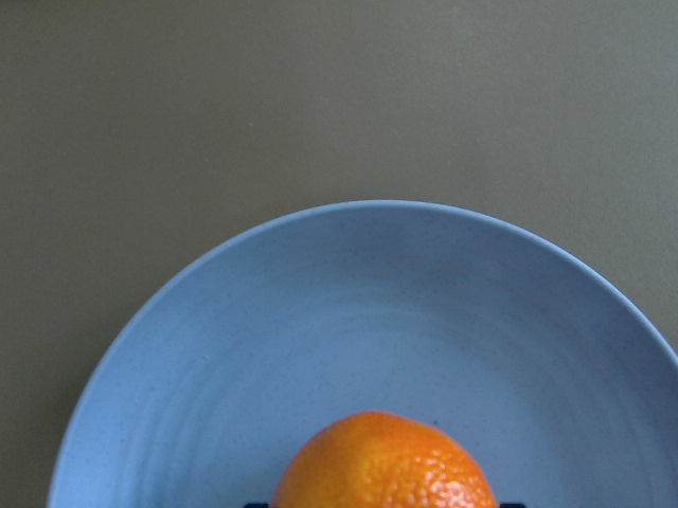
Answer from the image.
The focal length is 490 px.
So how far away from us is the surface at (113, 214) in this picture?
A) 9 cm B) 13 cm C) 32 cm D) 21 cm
D
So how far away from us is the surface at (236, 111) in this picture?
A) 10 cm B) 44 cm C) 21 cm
C
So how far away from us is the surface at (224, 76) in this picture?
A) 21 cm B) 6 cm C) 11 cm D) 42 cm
A
